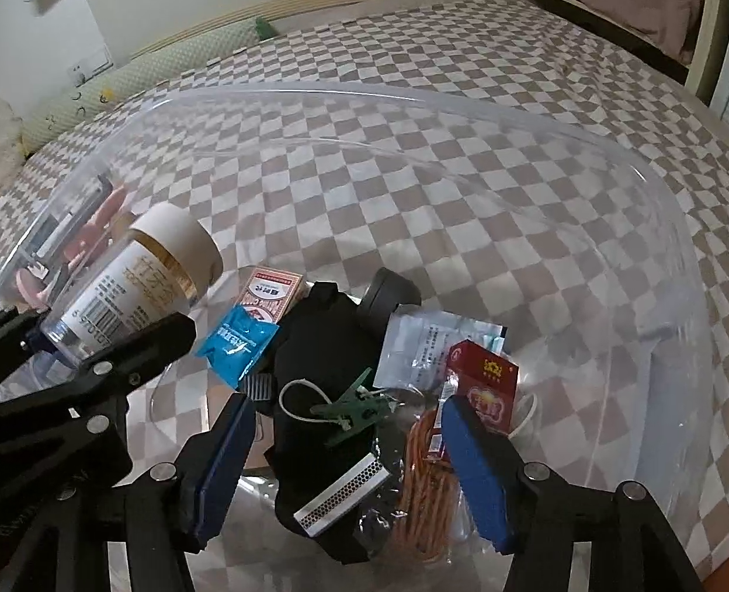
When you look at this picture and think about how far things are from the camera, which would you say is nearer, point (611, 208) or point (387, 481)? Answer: point (387, 481)
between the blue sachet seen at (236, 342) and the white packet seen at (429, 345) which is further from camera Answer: the blue sachet
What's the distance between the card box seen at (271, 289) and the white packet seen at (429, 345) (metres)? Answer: 0.167 m
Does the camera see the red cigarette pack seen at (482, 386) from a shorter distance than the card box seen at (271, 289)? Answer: yes
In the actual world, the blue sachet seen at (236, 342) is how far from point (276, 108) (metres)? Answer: 0.473 m
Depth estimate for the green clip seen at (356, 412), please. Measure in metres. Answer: 0.239 m
